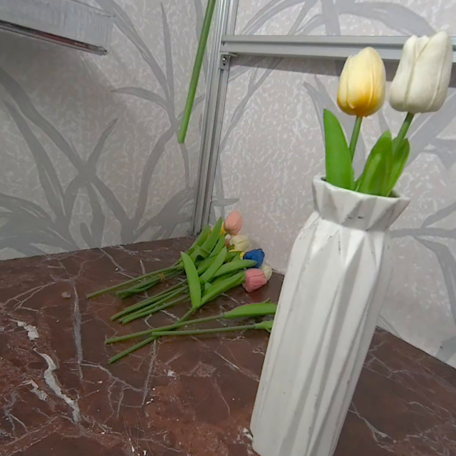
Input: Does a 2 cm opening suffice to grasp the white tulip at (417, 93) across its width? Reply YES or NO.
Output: NO
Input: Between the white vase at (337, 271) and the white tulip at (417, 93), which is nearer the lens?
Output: The white tulip
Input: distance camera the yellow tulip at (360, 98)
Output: 28.5 cm
